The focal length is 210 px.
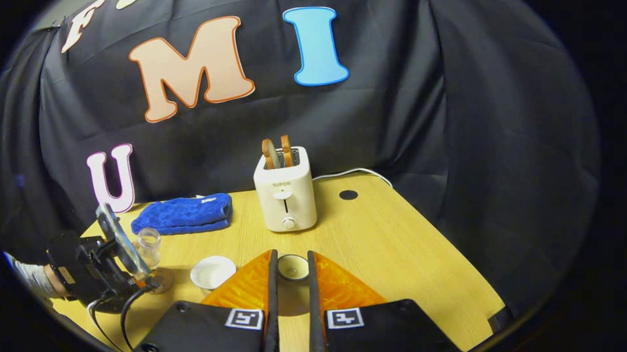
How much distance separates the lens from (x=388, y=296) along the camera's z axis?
10.47 inches

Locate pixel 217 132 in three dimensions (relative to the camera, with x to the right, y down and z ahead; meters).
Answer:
(-0.295, -0.153, 0.576)

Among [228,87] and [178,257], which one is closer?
[178,257]

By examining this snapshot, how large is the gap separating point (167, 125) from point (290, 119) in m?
0.407

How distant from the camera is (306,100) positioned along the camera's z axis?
0.566m

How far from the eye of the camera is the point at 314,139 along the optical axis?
619mm

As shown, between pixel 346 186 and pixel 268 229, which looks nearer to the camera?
pixel 268 229

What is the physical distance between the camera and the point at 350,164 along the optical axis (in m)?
0.667

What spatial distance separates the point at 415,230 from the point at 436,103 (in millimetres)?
487

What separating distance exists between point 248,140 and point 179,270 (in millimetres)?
461

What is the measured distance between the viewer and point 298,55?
1.620 feet

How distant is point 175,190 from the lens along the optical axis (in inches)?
25.21

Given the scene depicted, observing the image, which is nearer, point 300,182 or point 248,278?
point 248,278

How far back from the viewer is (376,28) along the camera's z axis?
0.464 meters

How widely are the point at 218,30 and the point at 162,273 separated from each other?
0.732m

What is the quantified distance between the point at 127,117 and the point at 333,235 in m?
0.782

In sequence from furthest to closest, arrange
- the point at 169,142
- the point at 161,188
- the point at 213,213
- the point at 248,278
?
1. the point at 161,188
2. the point at 169,142
3. the point at 213,213
4. the point at 248,278

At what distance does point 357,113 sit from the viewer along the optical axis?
1.910 feet

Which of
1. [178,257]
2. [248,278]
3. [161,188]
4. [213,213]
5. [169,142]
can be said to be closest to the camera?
[248,278]

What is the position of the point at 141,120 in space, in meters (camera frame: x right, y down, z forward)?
(-0.574, -0.208, 0.492)

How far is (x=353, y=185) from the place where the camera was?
0.643 meters

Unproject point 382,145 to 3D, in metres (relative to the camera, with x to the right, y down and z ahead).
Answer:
(0.226, -0.110, 0.639)

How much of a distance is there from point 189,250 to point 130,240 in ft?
0.772
